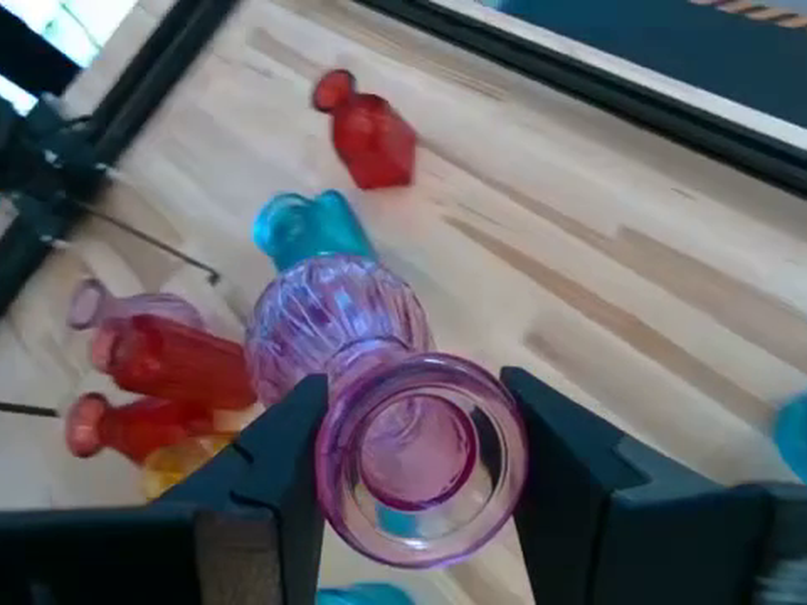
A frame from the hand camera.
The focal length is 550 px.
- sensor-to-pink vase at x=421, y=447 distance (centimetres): 9
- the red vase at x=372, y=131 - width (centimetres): 6
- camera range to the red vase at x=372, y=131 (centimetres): 43
